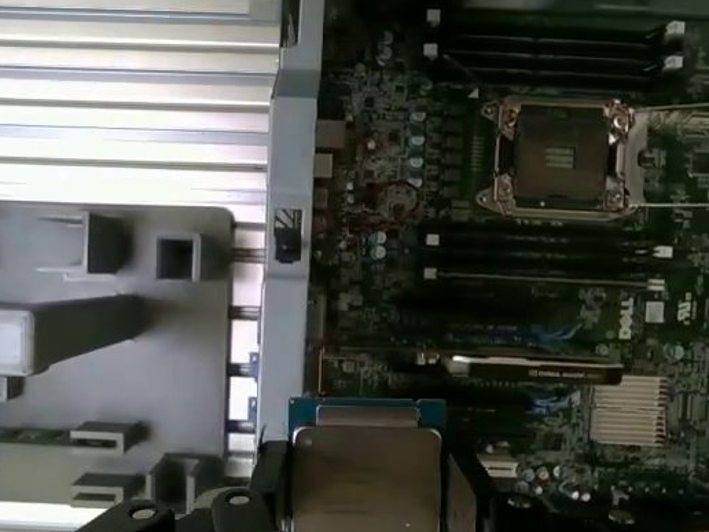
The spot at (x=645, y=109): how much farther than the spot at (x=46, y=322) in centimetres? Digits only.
11.3
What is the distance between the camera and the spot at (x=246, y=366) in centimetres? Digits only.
36.8
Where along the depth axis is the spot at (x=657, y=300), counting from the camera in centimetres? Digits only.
35.9
